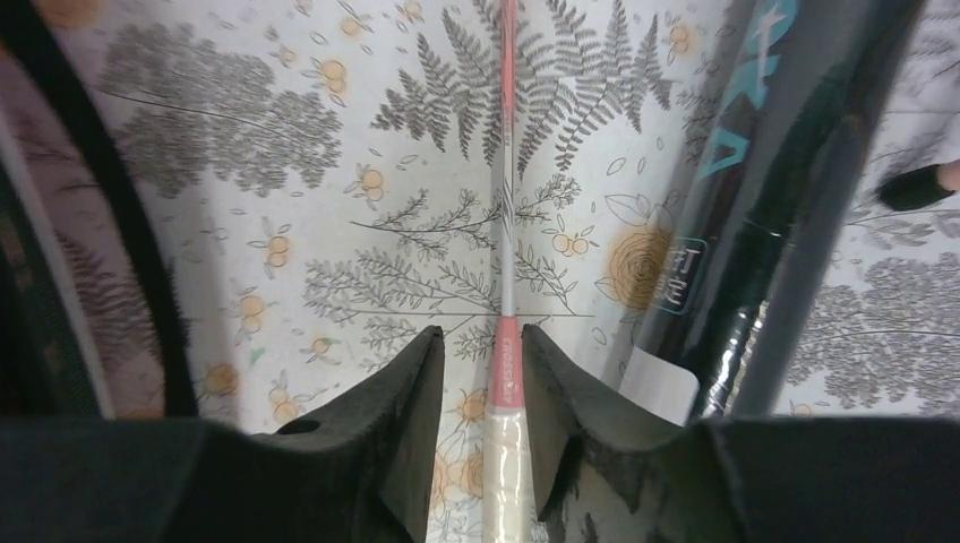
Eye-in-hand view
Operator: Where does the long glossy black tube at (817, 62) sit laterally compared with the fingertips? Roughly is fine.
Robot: 14 centimetres right.
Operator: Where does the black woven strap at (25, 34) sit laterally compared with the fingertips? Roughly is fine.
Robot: 24 centimetres left.
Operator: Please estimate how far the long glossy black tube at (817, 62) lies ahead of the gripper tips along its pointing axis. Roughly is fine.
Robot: 11 centimetres.
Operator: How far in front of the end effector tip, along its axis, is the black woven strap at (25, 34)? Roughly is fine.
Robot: 18 centimetres.
